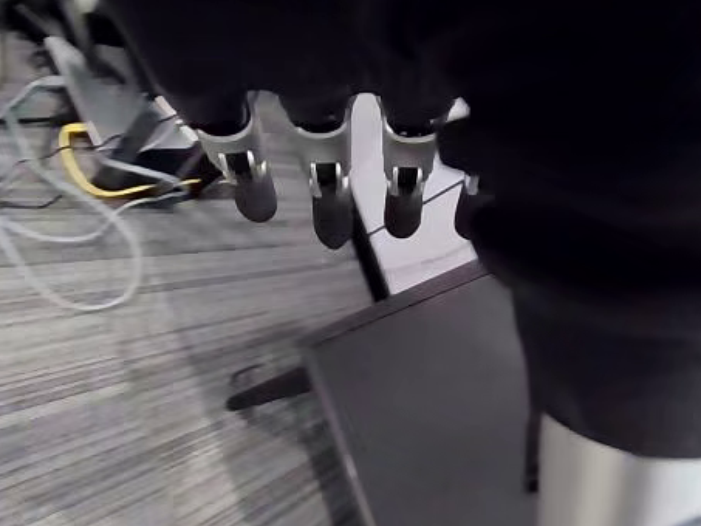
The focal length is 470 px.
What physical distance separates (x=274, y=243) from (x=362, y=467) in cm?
52.1

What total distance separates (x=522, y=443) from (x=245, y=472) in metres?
0.459

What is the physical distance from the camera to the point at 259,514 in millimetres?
673

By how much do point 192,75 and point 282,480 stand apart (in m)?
0.749

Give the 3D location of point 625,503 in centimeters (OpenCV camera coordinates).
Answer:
(4.5, 3.9, 7.0)

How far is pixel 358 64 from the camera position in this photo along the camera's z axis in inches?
2.70

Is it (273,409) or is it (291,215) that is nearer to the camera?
(273,409)

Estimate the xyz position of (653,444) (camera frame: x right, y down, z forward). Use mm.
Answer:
(45, 27, 65)

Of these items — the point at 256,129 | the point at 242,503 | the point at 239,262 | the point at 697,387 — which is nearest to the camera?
the point at 697,387

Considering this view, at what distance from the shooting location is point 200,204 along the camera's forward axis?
0.833 meters

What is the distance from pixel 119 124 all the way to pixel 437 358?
0.577 m

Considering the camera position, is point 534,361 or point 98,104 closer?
point 534,361

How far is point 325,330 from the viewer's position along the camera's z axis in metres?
0.520

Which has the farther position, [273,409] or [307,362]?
[273,409]

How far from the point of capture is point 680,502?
68 mm

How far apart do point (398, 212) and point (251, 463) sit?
0.647 m

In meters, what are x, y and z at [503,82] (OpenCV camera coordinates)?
(0.017, -0.020, 0.052)

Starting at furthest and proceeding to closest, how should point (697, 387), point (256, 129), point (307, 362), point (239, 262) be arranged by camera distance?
point (239, 262) → point (307, 362) → point (256, 129) → point (697, 387)

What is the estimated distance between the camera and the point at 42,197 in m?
0.650

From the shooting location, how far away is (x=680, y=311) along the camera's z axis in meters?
0.051

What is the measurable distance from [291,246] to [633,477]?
898 millimetres

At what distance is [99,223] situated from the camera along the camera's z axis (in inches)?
27.25

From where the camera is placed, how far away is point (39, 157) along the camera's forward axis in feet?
2.204
